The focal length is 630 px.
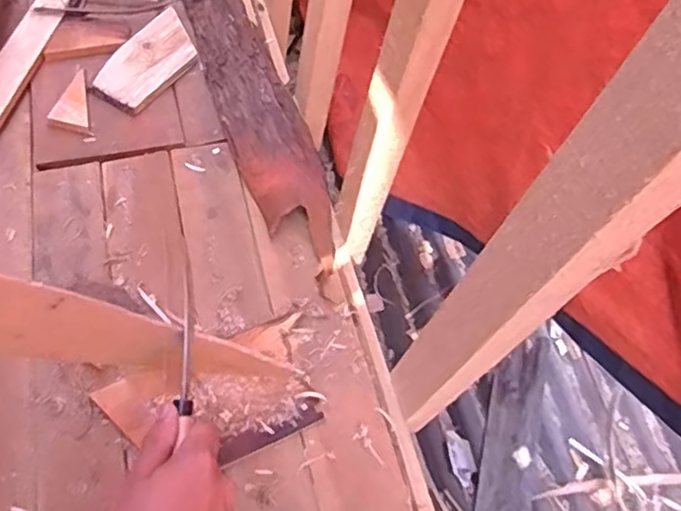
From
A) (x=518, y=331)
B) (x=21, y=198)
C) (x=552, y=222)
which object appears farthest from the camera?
(x=21, y=198)

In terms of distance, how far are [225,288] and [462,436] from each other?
26.73 inches

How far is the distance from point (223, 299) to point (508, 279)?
0.364 meters

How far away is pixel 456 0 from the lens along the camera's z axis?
1.474 feet

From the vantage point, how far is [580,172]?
1.139 ft

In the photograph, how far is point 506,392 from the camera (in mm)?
1133

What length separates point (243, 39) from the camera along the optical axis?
84.4 cm

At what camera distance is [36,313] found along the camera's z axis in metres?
0.350

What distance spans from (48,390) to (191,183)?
0.951ft

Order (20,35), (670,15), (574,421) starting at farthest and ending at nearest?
(574,421) > (20,35) > (670,15)

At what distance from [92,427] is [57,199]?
0.276 meters

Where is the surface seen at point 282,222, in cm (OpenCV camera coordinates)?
(-7.1, -4.1, 75.4)

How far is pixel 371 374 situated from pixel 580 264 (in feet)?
1.189

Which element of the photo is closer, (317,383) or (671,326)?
(317,383)

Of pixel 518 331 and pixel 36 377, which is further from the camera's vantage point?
pixel 36 377

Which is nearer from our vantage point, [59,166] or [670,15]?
[670,15]

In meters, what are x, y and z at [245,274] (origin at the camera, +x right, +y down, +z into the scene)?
(-0.111, 0.021, 0.726)

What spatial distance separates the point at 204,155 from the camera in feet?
2.606

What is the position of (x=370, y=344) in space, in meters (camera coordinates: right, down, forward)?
(0.029, 0.094, 0.722)

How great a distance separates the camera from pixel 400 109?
547 millimetres

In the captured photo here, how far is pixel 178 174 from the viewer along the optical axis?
776 mm

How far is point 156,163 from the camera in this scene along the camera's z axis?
30.68 inches

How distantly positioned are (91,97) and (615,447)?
1.116 metres
